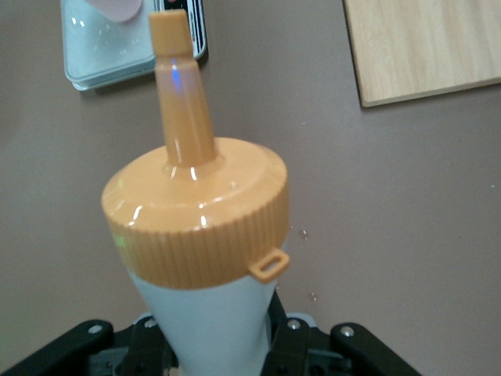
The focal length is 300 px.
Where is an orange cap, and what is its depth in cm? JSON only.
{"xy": [197, 209], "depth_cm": 7.1}
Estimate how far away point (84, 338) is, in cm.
10.4
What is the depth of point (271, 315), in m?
0.13
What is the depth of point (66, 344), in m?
0.10
